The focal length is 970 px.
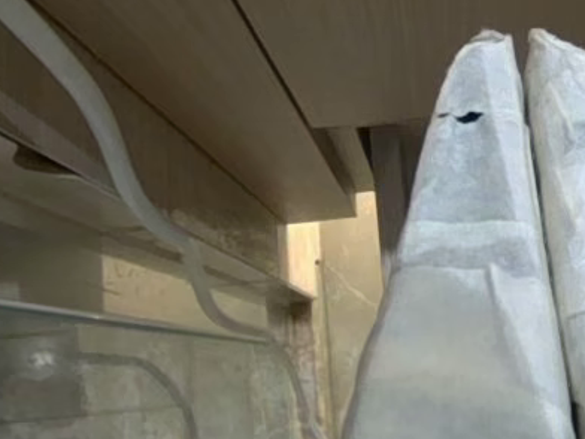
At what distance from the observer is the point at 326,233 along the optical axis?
94.0 centimetres

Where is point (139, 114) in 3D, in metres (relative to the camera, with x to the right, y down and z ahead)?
(-0.061, -0.042, 0.399)

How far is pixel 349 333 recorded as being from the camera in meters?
0.934

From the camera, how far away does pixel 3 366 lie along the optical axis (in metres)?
0.927

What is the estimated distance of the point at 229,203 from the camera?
0.561 meters

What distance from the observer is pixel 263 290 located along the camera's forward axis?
0.698m

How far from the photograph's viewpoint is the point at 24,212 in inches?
14.56

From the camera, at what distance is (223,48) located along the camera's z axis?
1.152ft

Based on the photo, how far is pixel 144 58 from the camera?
356mm

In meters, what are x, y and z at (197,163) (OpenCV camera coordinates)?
(-0.046, -0.028, 0.494)

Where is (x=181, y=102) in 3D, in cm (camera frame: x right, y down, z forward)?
(-4.6, -4.9, 41.7)

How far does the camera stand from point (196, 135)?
0.469 metres
